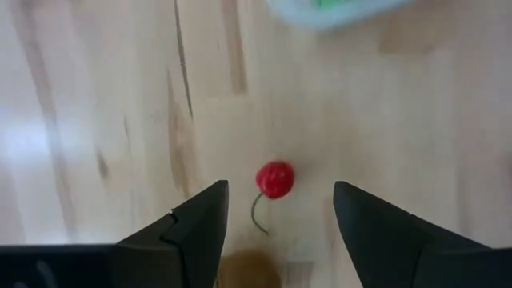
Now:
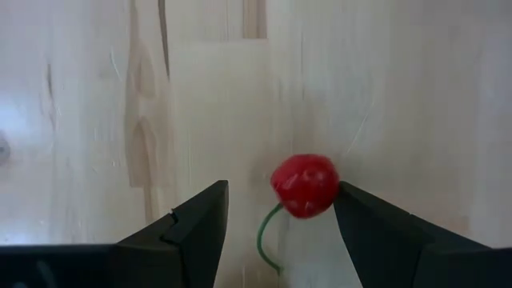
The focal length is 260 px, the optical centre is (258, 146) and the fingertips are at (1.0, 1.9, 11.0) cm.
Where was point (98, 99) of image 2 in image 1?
[153, 135]
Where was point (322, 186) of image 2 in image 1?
[285, 181]
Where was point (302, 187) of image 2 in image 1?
[273, 182]
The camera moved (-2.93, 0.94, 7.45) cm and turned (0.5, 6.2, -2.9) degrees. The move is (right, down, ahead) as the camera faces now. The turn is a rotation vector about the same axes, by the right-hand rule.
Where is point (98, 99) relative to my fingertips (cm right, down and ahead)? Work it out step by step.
Same point in image 1: (153, 135)
Lens distortion: small
Without the rotation = (153, 135) rotated by (-0.5, -6.2, 2.9) degrees = (119, 130)
Disparity in y = 130 - 99 = 31 px
Pixels from centre = 130 - 146 = -16 px
Depth = (focal length × move down - pixels from centre × move ahead) / disparity = (260 × 0.94 - (-16) × 7.45) / 31 = (244.4 - (-119.2)) / 31 = 363.6 / 31 = 11.7 cm
Right of the camera = (x - centre x) × depth / focal length = (98 - 258) × 11.7 / 260 = -7.2 cm
Down from the camera = (y - centre y) × depth / focal length = (99 - 146) × 11.7 / 260 = -2.1 cm
Offset = (right, down, depth) - fingertips = (-7.2, -2.1, 11.7) - (1.0, 1.9, 11.0) = (-8.2, -4.0, 0.7) cm
Would the fingertips close on that exact spot? no
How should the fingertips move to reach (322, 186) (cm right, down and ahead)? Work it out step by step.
Same point in image 1: (285, 181)
Lens distortion: small
Without the rotation = (285, 181) rotated by (-0.5, -6.2, 2.9) degrees = (255, 184)
Disparity in x = 255 - 322 = -67 px
Pixels from centre = 255 - 258 = -3 px
Depth = (focal length × move right - pixels from centre × move ahead) / disparity = (260 × (-2.93) - (-3) × 7.45) / (-67) = (-761.8 - (-22.35)) / (-67) = -739.45 / (-67) = 11.0 cm
Right of the camera = (x - centre x) × depth / focal length = (322 - 258) × 11.0 / 260 = 2.7 cm
Down from the camera = (y - centre y) × depth / focal length = (186 - 146) × 11.0 / 260 = 1.7 cm
Offset = (right, down, depth) - fingertips = (2.7, 1.7, 11.0) - (1.0, 1.9, 11.0) = (1.7, -0.2, 0.0) cm
Would the fingertips close on that exact spot? yes
